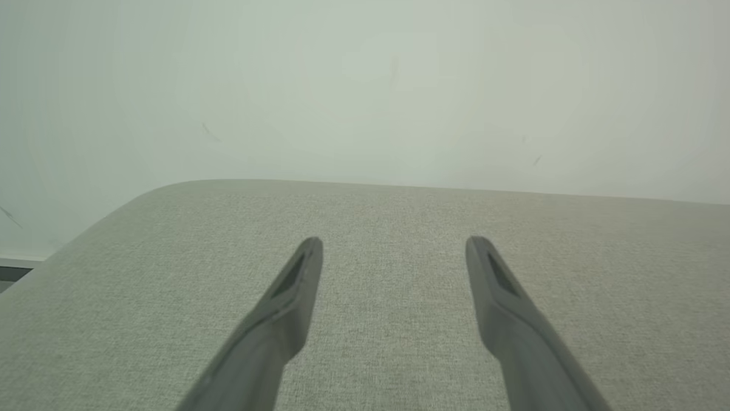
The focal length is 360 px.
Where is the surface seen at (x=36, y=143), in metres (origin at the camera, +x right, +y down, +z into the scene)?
(-0.608, -0.116, 0.691)

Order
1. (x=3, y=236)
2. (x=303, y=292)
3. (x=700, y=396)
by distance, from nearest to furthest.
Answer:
(x=303, y=292), (x=700, y=396), (x=3, y=236)

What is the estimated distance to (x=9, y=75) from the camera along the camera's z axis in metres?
0.642

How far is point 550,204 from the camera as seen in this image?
427 millimetres

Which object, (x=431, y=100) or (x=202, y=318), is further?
(x=431, y=100)

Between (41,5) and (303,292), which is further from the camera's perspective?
(41,5)

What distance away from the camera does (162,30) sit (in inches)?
23.49

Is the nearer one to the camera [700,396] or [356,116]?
[700,396]

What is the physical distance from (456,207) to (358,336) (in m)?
0.224

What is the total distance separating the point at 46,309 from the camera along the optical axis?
0.277 meters

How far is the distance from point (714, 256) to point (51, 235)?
1108mm

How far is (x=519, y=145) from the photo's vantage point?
2.059ft

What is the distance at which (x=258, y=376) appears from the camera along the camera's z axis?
68 millimetres

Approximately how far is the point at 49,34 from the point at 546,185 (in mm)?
882

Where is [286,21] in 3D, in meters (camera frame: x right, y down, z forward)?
(-0.119, -0.281, 0.579)

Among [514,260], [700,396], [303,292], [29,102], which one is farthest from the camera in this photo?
[29,102]

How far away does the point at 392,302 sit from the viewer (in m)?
0.262

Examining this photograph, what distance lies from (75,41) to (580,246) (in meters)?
0.793

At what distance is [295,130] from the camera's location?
64.5cm

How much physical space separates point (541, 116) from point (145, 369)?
2.085ft

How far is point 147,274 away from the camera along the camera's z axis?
0.306m

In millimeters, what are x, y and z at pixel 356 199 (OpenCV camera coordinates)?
(-9, -7, 436)

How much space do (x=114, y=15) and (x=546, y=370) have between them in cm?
75.5
